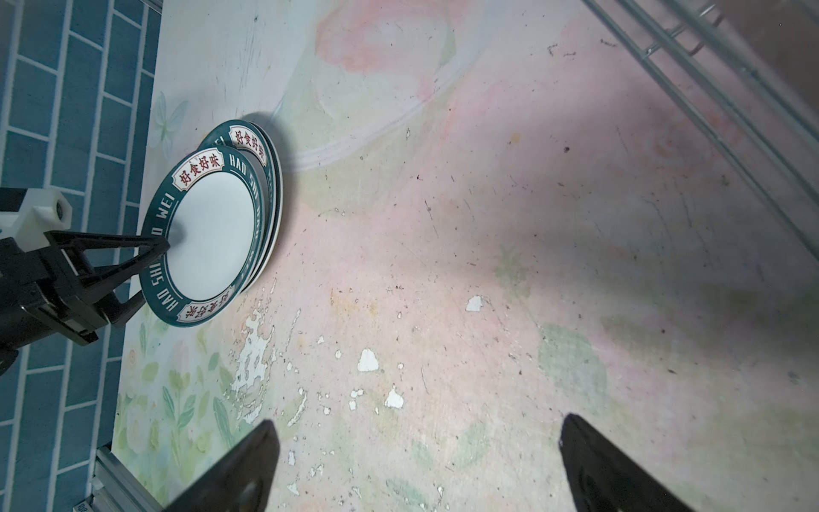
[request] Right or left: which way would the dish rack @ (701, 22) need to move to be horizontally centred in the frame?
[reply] left
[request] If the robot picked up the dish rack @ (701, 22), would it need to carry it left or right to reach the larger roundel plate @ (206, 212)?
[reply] left
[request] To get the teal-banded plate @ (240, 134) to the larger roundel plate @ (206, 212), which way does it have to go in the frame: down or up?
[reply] down
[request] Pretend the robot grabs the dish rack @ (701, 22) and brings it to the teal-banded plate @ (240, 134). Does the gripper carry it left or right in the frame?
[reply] left
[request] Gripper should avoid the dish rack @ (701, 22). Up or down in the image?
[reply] down
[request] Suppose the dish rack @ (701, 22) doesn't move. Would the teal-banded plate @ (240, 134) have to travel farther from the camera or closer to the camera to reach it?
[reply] closer
